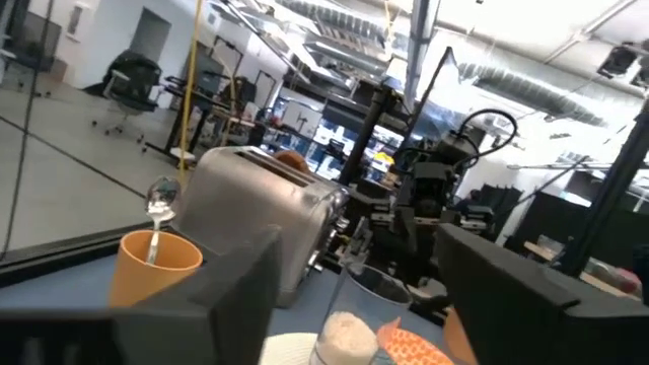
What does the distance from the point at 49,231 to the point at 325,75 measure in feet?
13.391

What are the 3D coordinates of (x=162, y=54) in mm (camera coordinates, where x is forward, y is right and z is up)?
(4948, -2496, 1997)

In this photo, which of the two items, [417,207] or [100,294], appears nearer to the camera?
[100,294]

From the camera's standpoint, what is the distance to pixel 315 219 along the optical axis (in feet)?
1.681

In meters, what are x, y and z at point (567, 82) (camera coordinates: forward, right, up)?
(3.702, 2.733, 1.176)

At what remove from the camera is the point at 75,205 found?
2198 mm

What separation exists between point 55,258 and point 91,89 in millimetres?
5355

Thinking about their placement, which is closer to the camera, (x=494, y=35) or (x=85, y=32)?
(x=494, y=35)

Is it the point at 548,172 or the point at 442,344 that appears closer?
the point at 442,344

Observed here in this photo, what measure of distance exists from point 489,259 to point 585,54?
4.439m

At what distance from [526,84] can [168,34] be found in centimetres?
498.9

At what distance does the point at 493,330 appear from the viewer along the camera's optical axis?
76mm

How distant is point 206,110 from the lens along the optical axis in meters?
4.270

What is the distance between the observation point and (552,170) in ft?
14.726

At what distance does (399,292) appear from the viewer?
1.303ft

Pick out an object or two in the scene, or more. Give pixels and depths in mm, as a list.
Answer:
- metal spoon (158,203): 363 mm

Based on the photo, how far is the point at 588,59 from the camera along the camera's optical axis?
340.6 cm

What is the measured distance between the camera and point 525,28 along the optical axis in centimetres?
341.2
